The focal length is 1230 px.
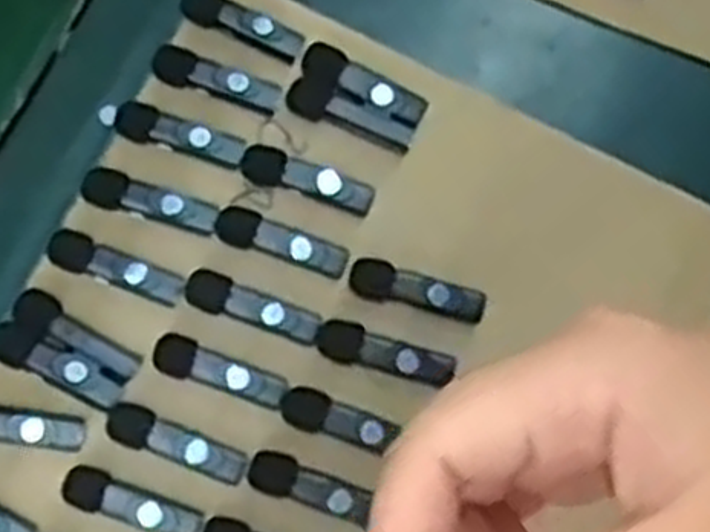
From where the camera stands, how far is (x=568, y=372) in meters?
0.248

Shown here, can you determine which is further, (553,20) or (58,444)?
(553,20)

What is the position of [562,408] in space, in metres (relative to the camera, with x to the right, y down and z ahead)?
(0.041, 0.028, 0.246)

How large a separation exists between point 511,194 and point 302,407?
144mm

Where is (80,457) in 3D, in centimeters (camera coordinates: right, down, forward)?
(-12.3, 8.5, 55.4)

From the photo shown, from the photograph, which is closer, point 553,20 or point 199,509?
point 199,509

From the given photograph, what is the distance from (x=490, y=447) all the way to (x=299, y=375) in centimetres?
32.5

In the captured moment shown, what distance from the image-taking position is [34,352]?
558 mm

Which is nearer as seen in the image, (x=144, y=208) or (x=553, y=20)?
(x=144, y=208)

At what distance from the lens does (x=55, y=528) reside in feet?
1.803

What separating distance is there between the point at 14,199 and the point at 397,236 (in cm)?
18.8

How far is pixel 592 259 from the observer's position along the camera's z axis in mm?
592

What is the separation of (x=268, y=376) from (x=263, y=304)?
0.109 ft

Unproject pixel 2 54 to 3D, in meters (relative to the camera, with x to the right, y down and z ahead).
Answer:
(-0.185, -0.111, 0.631)

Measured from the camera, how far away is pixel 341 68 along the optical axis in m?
0.594

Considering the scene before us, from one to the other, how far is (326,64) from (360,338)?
134 millimetres

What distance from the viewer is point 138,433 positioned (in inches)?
22.01

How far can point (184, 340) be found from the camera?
22.35 inches

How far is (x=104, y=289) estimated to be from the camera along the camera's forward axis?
568mm

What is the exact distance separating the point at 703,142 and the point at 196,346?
0.918 feet

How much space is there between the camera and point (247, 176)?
0.583 meters
